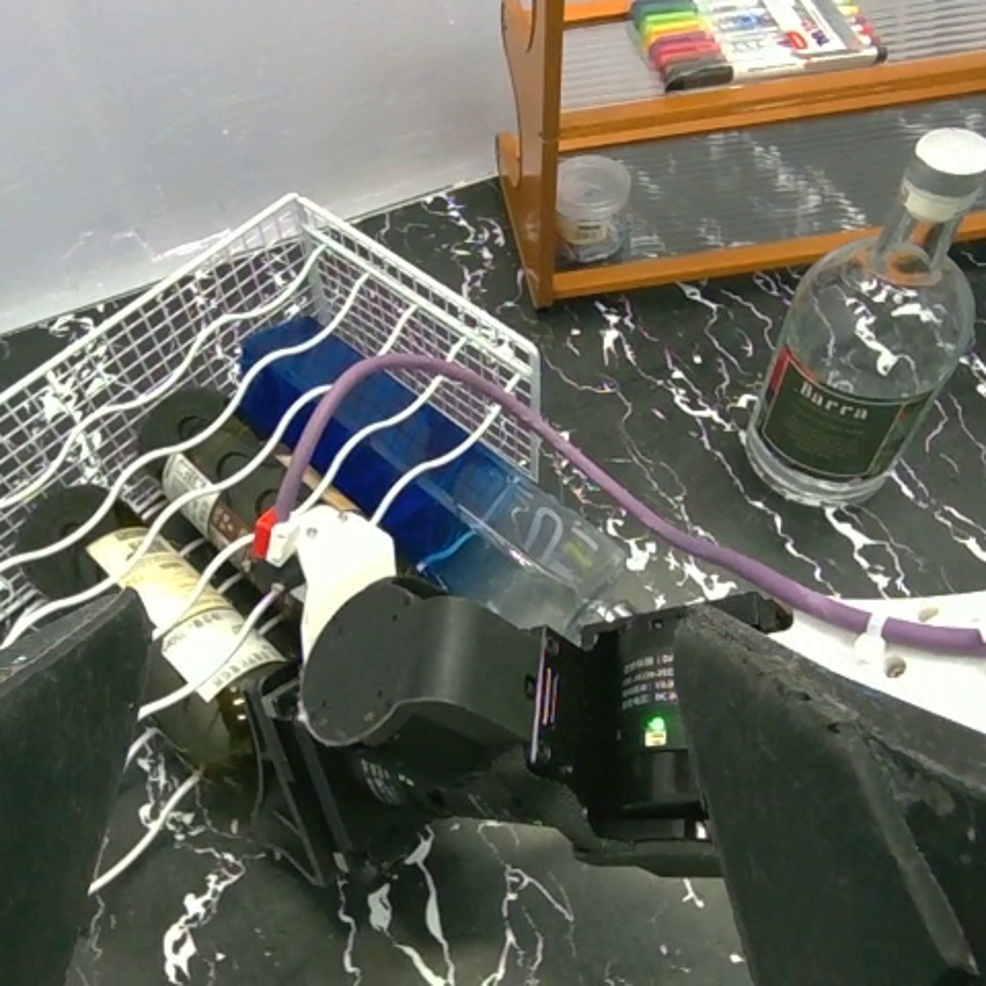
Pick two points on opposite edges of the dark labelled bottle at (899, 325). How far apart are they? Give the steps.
Real span: about 9.1 cm
Edge pixels: (807, 271), (959, 361)
Span in the image = sqrt((959 - 807)^2 + (361 - 271)^2) = 177 px
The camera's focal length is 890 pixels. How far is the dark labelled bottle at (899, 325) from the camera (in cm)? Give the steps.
Distance = focal length * real span / span in the image = 890 * 9.1 / 177 = 45.8 cm
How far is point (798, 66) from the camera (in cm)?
55.2
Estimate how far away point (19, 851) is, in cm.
10.2
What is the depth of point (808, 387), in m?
0.492
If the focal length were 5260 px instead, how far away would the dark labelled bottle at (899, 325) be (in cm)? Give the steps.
Distance = focal length * real span / span in the image = 5260 * 9.1 / 177 = 270.4 cm
